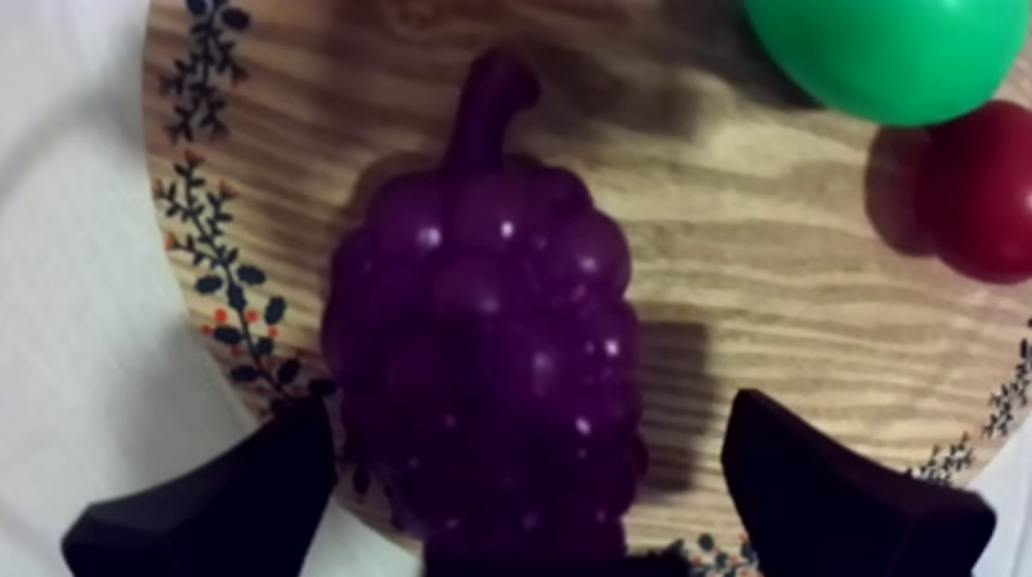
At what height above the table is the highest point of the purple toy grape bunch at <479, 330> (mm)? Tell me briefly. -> Its top is 59 millimetres up.
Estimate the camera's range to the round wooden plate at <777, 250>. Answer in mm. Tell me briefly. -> The camera is 151 millimetres from the round wooden plate at <777, 250>.
